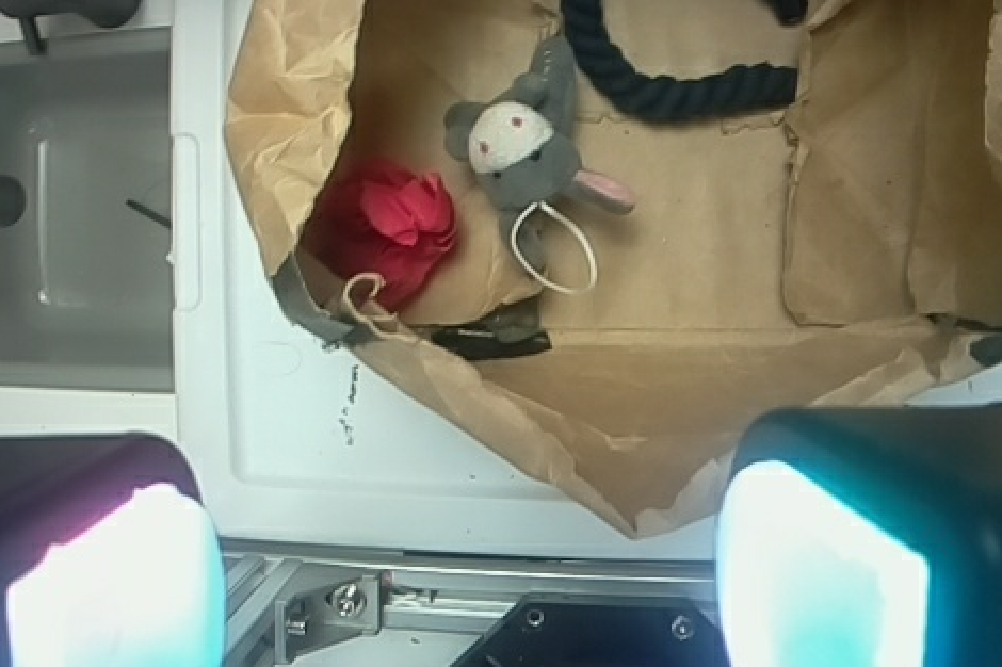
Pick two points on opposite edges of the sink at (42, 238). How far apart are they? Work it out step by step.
Actual span ≈ 17.0 cm
Edge pixels: (42, 56), (42, 384)
Span in pixels = 384 − 56 = 328 px
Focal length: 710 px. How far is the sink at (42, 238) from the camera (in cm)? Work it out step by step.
Depth = focal length × actual span ÷ span in pixels = 710 × 17.0 ÷ 328 = 36.8 cm
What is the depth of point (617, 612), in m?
0.277
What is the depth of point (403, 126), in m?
0.304
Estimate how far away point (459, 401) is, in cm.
17.7
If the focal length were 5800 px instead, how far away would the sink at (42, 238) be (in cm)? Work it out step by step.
Depth = focal length × actual span ÷ span in pixels = 5800 × 17.0 ÷ 328 = 300.6 cm
